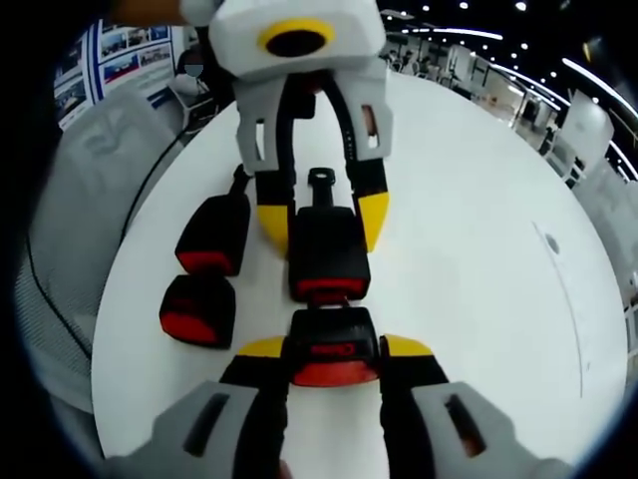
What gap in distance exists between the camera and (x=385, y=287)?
15.5 centimetres

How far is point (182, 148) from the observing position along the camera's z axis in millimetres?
297

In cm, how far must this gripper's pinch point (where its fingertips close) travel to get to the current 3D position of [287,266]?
6.7

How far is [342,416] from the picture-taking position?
10.0cm

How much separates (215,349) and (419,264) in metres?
0.173

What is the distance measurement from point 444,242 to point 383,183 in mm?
107

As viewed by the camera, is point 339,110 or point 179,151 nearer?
point 339,110

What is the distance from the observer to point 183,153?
278 mm

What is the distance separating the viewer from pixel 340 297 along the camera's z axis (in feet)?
0.418

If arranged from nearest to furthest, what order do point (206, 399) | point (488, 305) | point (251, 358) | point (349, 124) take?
point (206, 399) < point (251, 358) < point (349, 124) < point (488, 305)

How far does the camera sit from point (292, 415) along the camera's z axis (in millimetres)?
99

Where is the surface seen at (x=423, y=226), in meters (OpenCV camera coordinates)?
(0.097, -0.018, 0.194)

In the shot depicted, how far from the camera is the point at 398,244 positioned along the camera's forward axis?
179 millimetres

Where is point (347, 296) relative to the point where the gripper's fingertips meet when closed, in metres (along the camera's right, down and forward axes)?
(0.010, -0.027, 0.010)

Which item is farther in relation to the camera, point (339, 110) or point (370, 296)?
point (370, 296)

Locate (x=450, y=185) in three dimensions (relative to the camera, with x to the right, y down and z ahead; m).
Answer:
(0.167, -0.080, 0.242)

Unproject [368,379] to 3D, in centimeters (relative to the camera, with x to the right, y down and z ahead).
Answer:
(2.3, 7.3, 9.5)

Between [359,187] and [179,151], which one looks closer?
[359,187]

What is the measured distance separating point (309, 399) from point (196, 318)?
0.280 feet

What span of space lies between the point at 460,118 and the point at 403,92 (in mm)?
234

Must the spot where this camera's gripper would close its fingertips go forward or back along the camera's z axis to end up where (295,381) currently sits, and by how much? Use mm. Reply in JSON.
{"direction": "back", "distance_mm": 32}

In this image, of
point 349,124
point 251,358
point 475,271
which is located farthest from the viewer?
point 475,271

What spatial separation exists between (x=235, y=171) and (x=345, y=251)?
0.173 meters

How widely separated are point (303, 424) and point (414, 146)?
37.7 cm

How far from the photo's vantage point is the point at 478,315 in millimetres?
139

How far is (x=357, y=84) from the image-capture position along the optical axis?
93 mm

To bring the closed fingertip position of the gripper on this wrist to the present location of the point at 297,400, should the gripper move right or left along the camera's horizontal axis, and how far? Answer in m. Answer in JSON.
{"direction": "left", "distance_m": 0.022}
